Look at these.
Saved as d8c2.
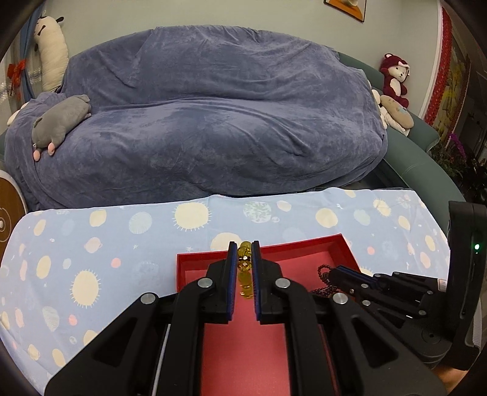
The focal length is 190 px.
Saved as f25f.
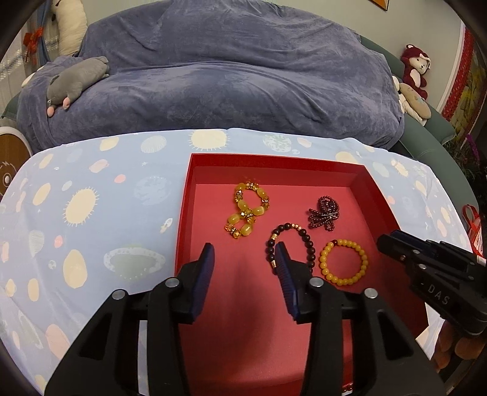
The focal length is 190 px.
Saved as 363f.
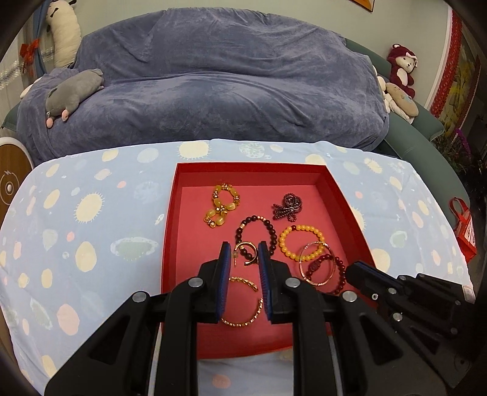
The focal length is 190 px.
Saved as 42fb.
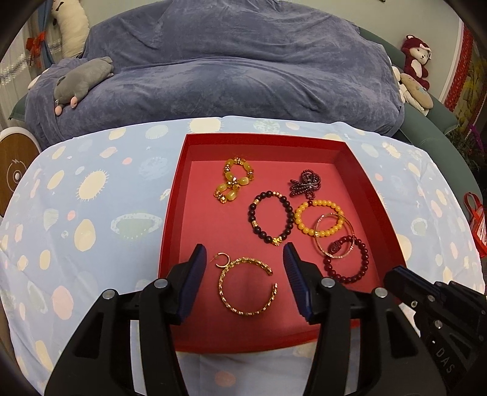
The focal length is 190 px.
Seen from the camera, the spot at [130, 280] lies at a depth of 16.1 cm.
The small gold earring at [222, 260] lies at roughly 18.6 cm from the camera.
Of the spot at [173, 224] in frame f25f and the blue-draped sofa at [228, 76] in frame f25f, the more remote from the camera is the blue-draped sofa at [228, 76] in frame f25f.
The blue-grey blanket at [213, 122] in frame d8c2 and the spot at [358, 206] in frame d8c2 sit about 60.6 cm from each other.
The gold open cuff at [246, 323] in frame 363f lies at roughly 16.9 cm from the camera.
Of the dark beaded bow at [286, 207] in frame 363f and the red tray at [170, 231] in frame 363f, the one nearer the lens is the red tray.
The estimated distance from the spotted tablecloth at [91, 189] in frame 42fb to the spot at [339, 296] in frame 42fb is 33.3 cm.
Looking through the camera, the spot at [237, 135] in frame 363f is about 79.3 cm away.
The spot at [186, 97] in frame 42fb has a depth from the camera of 64.8 cm.
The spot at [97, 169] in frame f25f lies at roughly 23.5 cm from the camera.
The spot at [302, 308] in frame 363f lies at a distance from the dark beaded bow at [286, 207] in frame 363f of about 22.2 cm.
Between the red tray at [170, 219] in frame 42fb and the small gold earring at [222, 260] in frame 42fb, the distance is 6.8 cm.
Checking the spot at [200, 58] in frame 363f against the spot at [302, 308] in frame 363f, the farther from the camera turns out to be the spot at [200, 58] in frame 363f.
